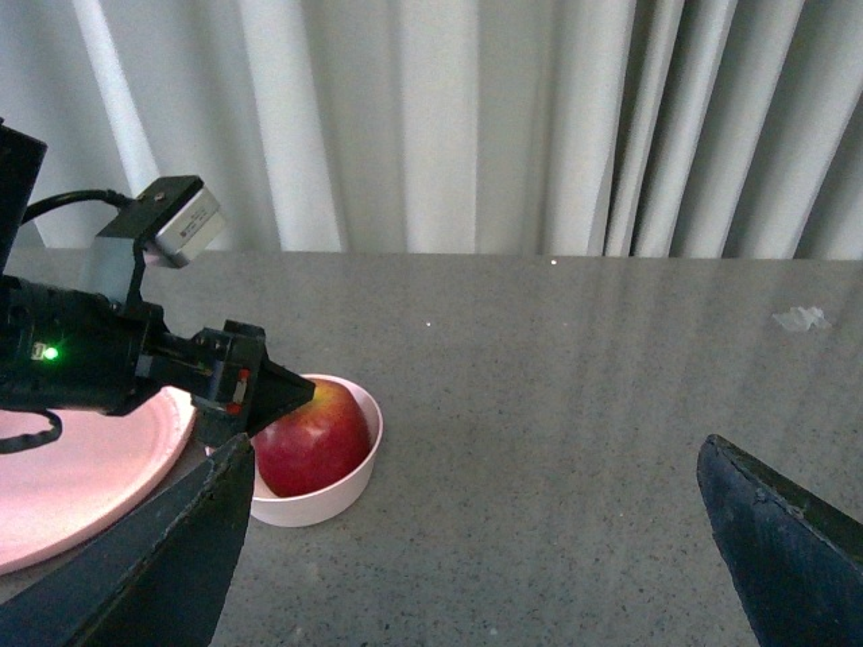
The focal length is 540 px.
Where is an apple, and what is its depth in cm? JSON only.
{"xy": [316, 444], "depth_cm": 34.5}
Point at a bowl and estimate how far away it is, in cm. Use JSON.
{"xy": [310, 508], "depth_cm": 34.8}
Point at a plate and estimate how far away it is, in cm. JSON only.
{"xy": [68, 488], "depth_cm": 38.8}
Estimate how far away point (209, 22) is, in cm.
61.5
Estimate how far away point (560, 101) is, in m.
0.609
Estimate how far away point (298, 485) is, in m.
0.352
